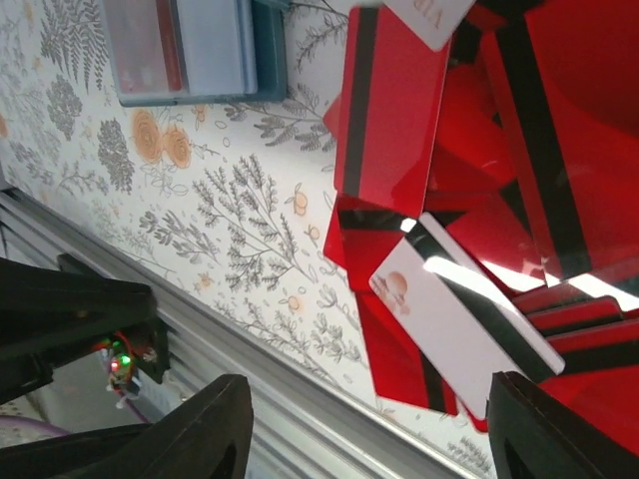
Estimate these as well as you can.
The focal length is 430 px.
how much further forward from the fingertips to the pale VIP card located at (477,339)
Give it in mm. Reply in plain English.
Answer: About 83mm.
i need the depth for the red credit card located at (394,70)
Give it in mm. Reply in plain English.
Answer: 185mm or so.
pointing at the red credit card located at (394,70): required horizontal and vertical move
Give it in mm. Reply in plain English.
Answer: Roughly 7mm to the right and 60mm up.
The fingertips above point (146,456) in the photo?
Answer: Yes.
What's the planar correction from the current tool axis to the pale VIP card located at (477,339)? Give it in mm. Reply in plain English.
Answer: To center the pale VIP card located at (477,339) on the tool axis, the gripper moves 45mm to the right and 49mm down.
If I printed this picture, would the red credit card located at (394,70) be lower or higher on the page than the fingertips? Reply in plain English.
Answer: The red credit card located at (394,70) is higher in the picture.
